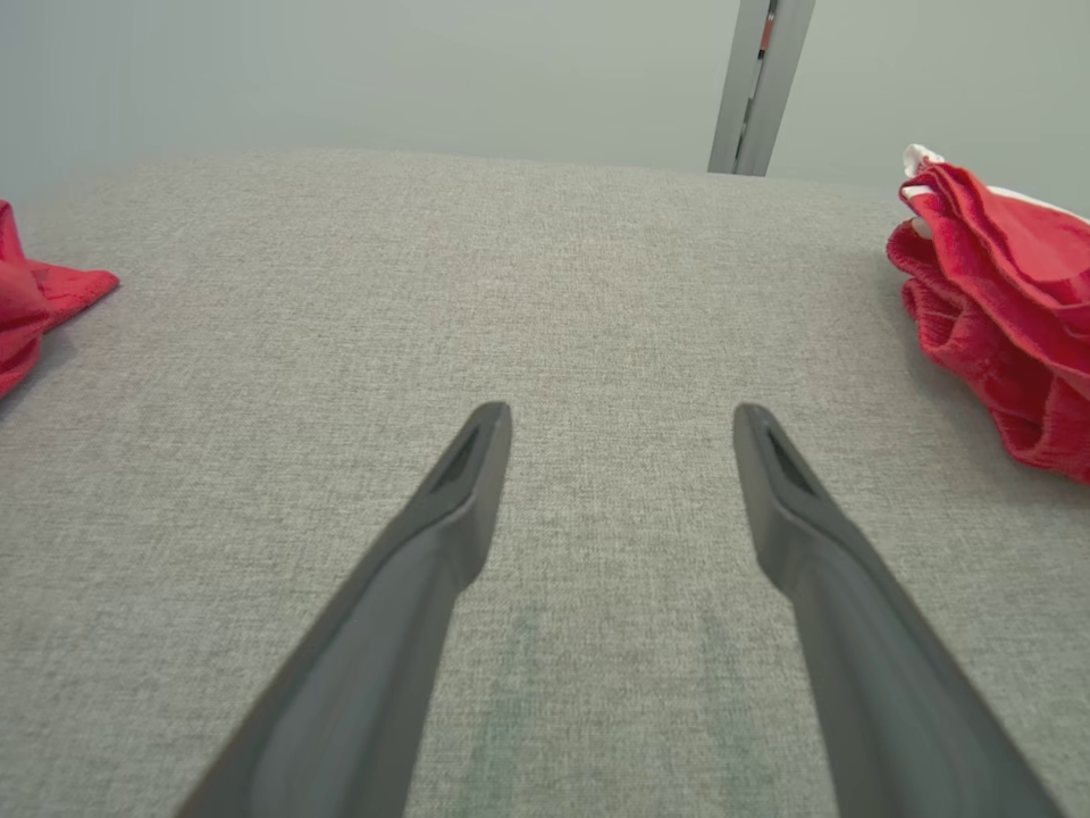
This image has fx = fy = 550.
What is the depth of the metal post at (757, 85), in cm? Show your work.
Actual size ≈ 7.6 cm
Edges: (724, 78), (789, 92)
Apparent size = √((789 − 724)² + (92 − 78)²) = 66 px
Depth = focal length × actual size / apparent size = 550 × 7.6 / 66 = 63.3 cm
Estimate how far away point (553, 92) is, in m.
0.605
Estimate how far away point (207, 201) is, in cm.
28.9
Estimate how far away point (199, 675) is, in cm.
12.7
